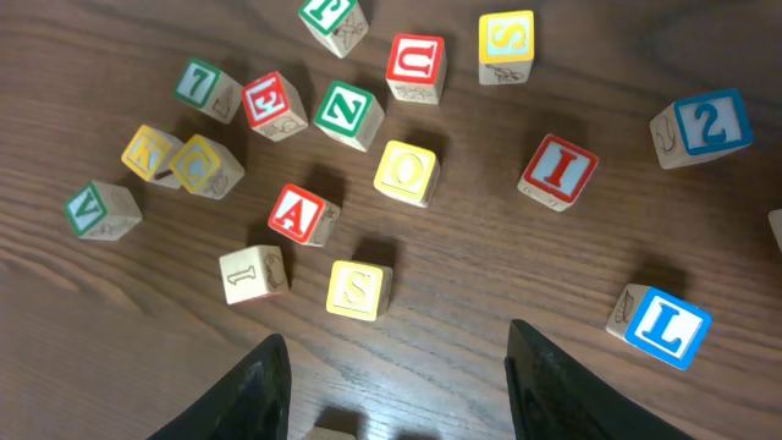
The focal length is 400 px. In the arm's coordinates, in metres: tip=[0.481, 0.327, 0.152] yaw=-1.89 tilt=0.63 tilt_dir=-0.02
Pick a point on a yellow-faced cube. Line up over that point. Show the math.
Yellow-faced cube: at (408, 170)
Going straight down, the gripper lands at: (441, 317)
Gap right in the image ≈ -0.014 m
Gap up in the image ≈ 0.084 m
Image right, in the arm's axes = (cos(yaw), sin(yaw)) = (cos(-1.89), sin(-1.89)) = (-0.314, -0.949)
Image up, in the arm's axes = (-sin(yaw), cos(yaw)) = (0.949, -0.314)
Move = gap right · image right + gap up · image up = -0.014 · (-0.314, -0.949) + 0.084 · (0.949, -0.314) = (0.084, -0.013) m
New position = tip + move = (0.481, 0.327) + (0.084, -0.013) = (0.565, 0.314) m
Length of the move = √(0.084² + (-0.013)²) = 0.085 m
Lined up to begin with (within 0.02 m)? 0.085 ≥ 0.02, so no
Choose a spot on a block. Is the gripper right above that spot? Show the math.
Block: at (560, 169)
Going straight down, the gripper lands at: (441, 317)
Gap right in the image ≈ 0.066 m
Gap up in the image ≈ 0.080 m
Image right, in the arm's axes = (cos(yaw), sin(yaw)) = (cos(-1.89), sin(-1.89)) = (-0.314, -0.949)
Image up, in the arm's axes = (-sin(yaw), cos(yaw)) = (0.949, -0.314)
Move = gap right · image right + gap up · image up = 0.066 · (-0.314, -0.949) + 0.080 · (0.949, -0.314) = (0.055, -0.088) m
New position = tip + move = (0.481, 0.327) + (0.055, -0.088) = (0.536, 0.239) m
Length of the move = √(0.055² + (-0.088)²) = 0.104 m
Lined up (within 0.02 m)? 0.104 ≥ 0.02, so no
